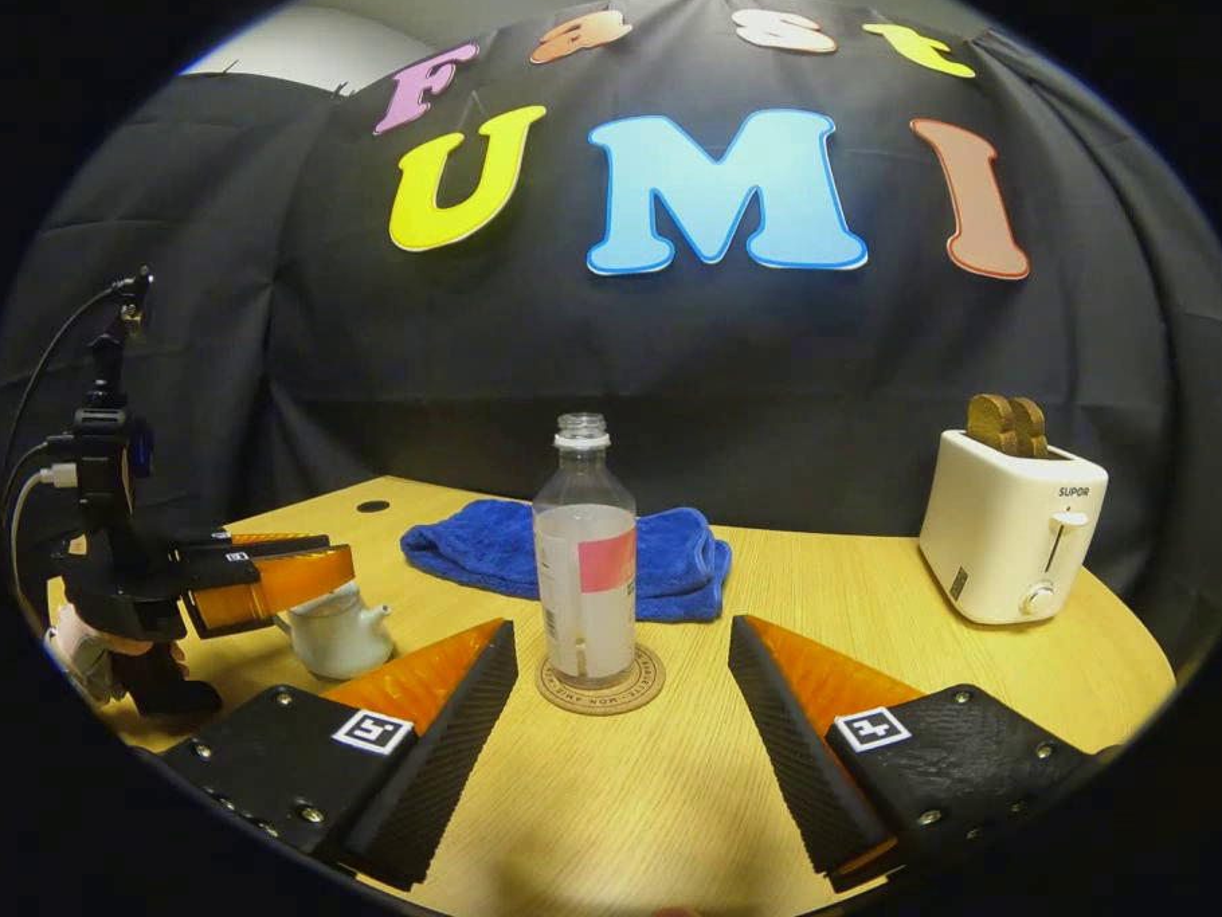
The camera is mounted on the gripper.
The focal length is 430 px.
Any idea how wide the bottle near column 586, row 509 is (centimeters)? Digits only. 5.3
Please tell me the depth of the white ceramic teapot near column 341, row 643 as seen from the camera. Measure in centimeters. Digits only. 20.7
